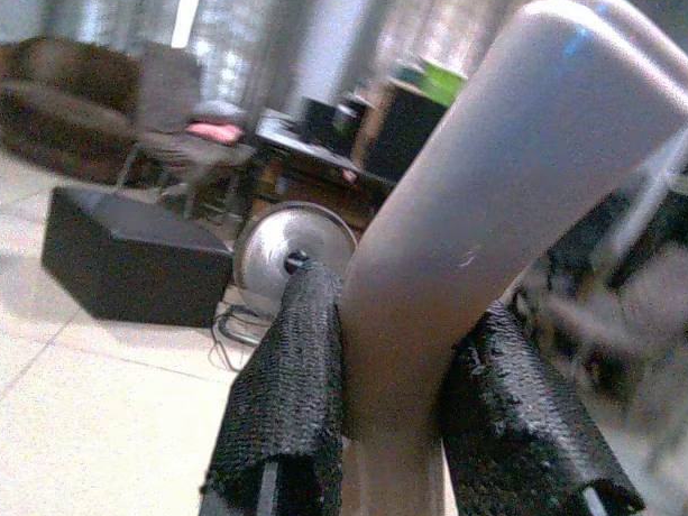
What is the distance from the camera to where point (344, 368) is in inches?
2.96

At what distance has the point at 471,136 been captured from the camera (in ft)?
0.201

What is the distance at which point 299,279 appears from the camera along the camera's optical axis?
0.281 ft

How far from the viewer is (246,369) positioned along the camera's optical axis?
0.066m

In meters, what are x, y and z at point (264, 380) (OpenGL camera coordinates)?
(-0.010, -0.016, -0.060)

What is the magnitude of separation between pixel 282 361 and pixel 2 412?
1161 millimetres

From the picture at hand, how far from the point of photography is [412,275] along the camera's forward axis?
2.56 inches

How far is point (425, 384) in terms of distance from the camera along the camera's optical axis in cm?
7.3

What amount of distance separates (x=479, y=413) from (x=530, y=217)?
0.092 feet

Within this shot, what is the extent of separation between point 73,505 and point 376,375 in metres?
1.015

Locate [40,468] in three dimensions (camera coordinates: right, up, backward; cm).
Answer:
(-58.1, -40.3, -87.3)

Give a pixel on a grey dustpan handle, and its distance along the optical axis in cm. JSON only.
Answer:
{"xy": [466, 222], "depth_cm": 6.2}

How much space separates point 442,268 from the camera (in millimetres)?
64

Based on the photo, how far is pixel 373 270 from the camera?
0.069 metres

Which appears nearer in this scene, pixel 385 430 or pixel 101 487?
pixel 385 430

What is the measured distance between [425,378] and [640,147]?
45 mm

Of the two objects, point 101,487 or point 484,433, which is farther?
point 101,487

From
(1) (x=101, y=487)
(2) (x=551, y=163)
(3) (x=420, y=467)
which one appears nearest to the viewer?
(2) (x=551, y=163)
